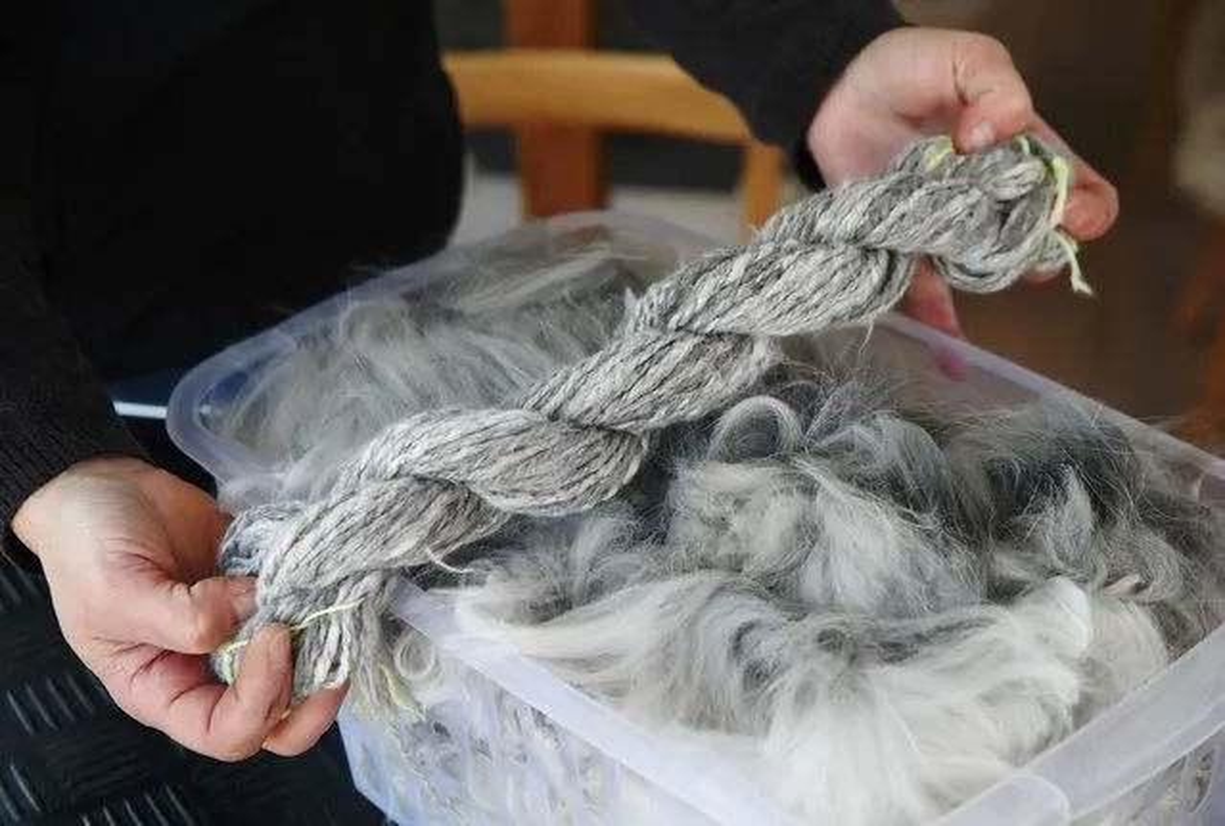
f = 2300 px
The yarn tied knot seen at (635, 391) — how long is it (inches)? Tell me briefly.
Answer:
At its longest, the yarn tied knot seen at (635, 391) measures roughly 15 in.
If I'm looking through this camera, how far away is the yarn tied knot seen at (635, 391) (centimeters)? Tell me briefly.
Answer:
From the lens, the yarn tied knot seen at (635, 391) is about 88 cm away.
